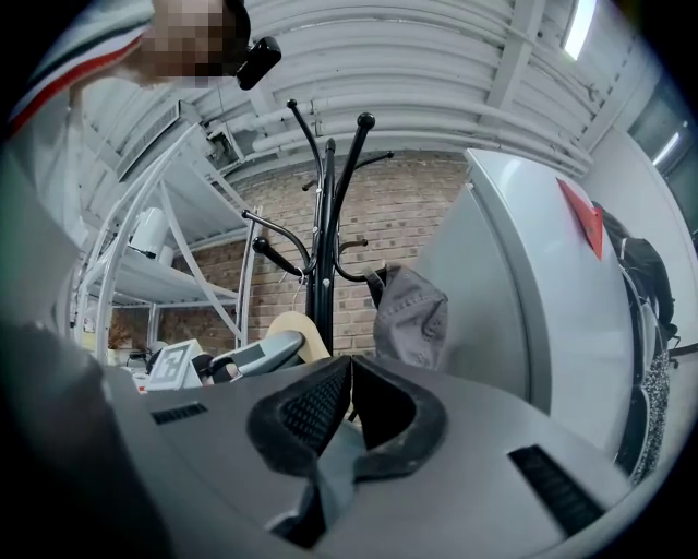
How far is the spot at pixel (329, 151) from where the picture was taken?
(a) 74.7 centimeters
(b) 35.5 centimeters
b
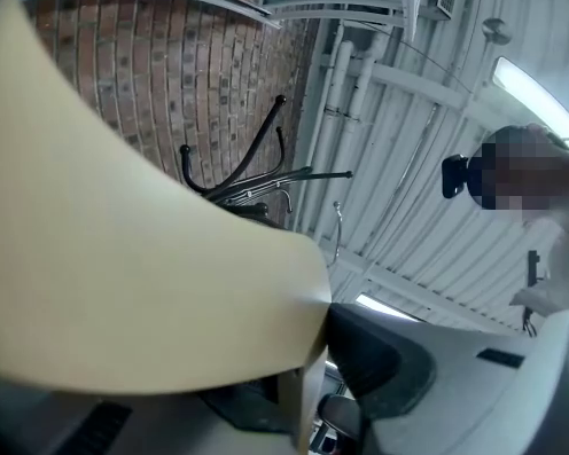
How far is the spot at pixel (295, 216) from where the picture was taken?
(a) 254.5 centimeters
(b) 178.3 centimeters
b
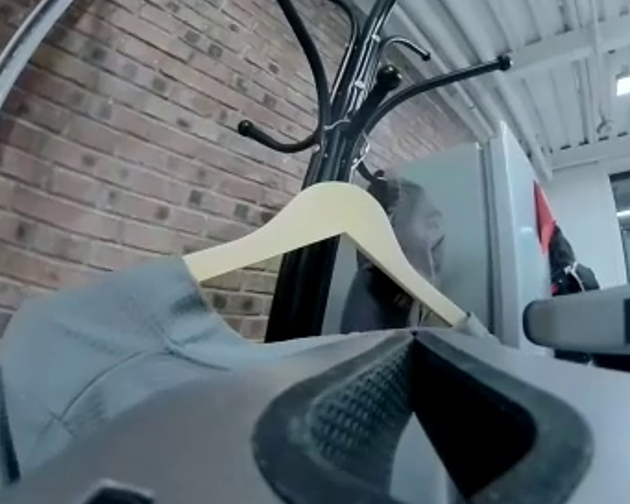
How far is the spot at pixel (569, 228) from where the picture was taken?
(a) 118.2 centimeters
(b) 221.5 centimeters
b
